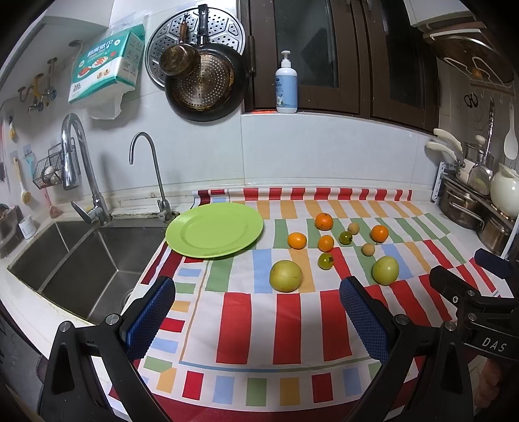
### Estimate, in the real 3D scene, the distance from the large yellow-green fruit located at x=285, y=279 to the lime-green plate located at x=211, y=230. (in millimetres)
232

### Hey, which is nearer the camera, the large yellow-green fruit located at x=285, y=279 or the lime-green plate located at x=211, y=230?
large yellow-green fruit

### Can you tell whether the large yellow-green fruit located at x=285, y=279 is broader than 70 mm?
no

